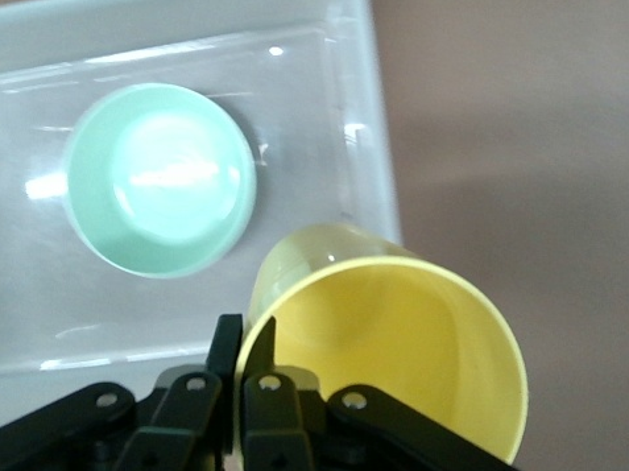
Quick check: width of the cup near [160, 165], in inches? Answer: Roughly 5.2 inches.
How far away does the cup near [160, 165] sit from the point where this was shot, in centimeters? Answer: I'd estimate 36.2 centimeters.
